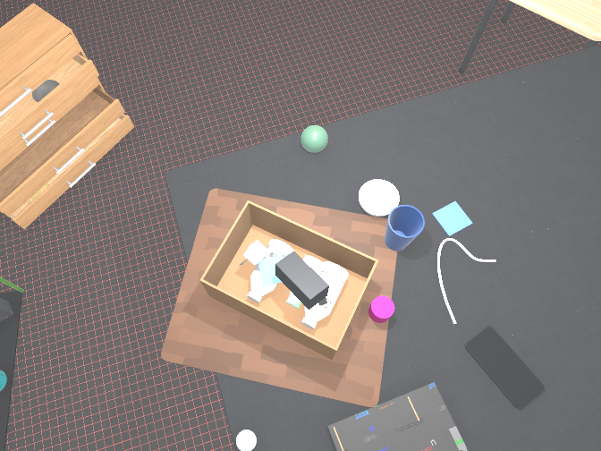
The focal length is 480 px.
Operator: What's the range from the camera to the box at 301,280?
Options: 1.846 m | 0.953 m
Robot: 0.953 m
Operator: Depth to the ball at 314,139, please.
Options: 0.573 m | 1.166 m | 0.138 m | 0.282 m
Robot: 1.166 m
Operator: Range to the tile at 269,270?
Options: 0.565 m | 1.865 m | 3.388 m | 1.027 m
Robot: 1.027 m
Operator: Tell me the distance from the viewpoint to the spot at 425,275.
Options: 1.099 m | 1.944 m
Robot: 1.099 m
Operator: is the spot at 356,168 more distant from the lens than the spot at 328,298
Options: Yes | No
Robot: Yes
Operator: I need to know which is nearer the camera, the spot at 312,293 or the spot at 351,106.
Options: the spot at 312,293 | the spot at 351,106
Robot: the spot at 312,293
